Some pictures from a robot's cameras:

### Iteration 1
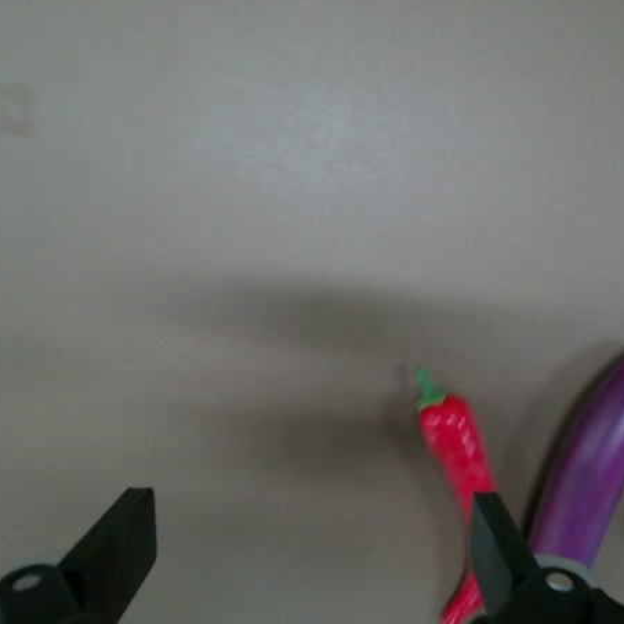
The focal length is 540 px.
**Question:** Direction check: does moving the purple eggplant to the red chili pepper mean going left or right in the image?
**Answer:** left


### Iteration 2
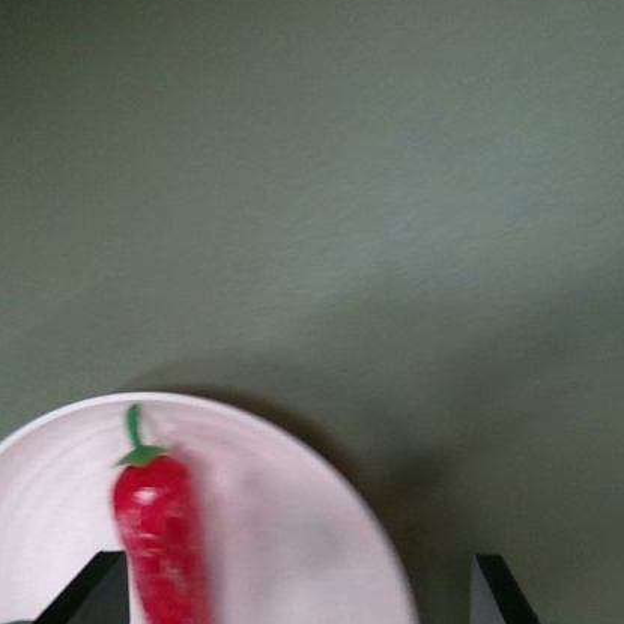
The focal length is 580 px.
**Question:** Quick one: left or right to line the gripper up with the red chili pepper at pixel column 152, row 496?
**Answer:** left

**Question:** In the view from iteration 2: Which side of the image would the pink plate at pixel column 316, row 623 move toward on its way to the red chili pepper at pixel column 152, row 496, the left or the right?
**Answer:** left

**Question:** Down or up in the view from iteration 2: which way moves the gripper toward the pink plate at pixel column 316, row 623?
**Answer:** down

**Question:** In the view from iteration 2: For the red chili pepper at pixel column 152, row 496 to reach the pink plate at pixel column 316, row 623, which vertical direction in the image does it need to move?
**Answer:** down

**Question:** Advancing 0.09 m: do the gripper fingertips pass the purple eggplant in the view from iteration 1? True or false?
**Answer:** false

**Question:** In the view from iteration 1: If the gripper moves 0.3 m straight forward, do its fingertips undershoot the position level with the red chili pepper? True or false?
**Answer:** false

